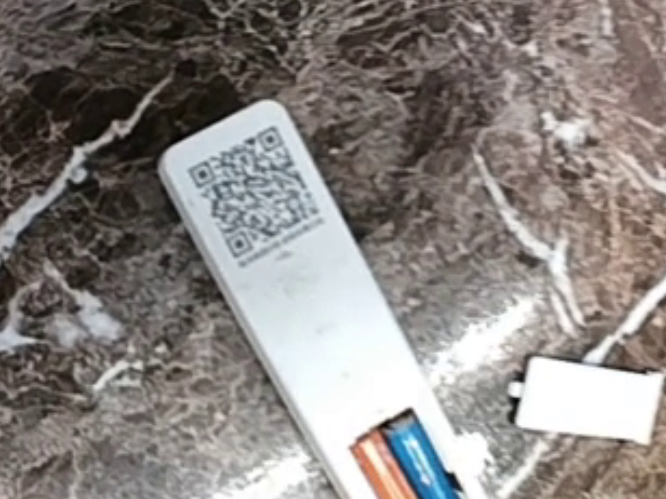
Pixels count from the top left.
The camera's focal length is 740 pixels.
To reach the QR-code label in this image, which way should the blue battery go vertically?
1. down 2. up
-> 2.
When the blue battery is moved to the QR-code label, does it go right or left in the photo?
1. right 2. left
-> 2.
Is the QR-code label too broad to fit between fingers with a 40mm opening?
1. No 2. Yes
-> 1.
